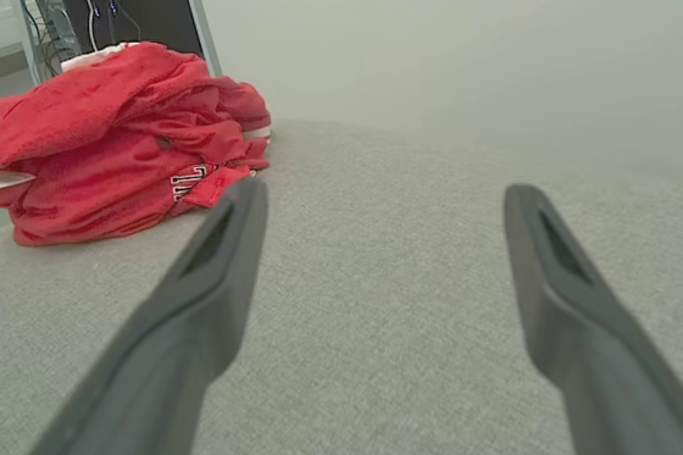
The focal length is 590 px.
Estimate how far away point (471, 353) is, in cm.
25.2
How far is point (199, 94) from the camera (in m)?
0.42
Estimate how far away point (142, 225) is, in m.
0.40
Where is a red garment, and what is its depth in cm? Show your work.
Position in the image: (121, 134)
Endpoints: (83, 65), (146, 227)
Size in the image = √((146 - 83)² + (227 - 65)²) = 174 px
Actual size ≈ 10.9 cm
Depth = focal length × actual size / size in the image = 590 × 10.9 / 174 = 37.0 cm
